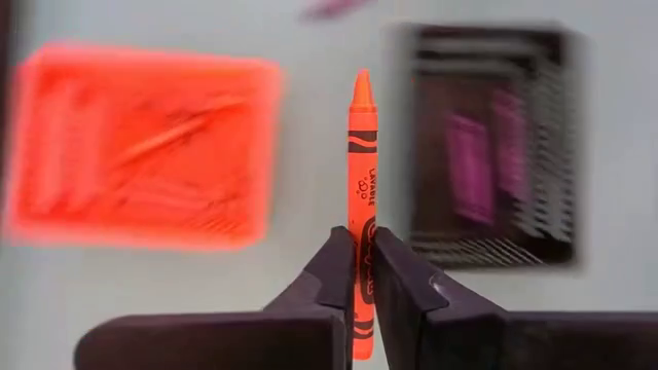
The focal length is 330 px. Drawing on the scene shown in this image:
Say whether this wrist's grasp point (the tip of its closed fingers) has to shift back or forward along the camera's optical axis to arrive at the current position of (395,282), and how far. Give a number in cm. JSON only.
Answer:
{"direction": "back", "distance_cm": 3.7}

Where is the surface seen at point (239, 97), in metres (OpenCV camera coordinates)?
(-0.069, -0.068, 0.246)

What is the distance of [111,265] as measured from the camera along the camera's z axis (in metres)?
0.258

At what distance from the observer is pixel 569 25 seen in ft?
0.860

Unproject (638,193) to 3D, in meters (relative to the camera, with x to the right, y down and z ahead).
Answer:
(0.243, 0.004, 0.260)

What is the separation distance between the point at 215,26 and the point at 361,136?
23.4cm

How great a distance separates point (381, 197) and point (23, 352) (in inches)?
11.67

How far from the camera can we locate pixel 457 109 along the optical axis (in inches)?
10.21

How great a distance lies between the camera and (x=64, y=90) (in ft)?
0.744

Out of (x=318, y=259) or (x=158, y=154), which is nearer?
(x=318, y=259)

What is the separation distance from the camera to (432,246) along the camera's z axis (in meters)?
0.251

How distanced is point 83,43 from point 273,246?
22.7 centimetres

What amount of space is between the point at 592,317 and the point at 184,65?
0.237 meters

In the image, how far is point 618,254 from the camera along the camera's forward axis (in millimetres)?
257

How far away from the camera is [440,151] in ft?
0.852

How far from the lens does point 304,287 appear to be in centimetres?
6.8

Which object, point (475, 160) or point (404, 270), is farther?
point (475, 160)

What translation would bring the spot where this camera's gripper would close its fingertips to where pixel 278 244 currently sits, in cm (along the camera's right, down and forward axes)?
(-5.2, 2.4, 14.8)

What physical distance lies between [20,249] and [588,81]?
469 millimetres

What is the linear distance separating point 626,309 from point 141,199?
0.380 m

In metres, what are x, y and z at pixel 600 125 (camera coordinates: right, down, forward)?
(0.214, -0.050, 0.262)

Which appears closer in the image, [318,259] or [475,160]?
[318,259]

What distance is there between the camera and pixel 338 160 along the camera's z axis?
26.2 centimetres

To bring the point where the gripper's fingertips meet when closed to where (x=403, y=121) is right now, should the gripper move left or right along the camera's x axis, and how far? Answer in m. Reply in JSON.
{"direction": "right", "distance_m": 0.046}

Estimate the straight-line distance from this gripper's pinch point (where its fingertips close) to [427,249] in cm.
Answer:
15.8
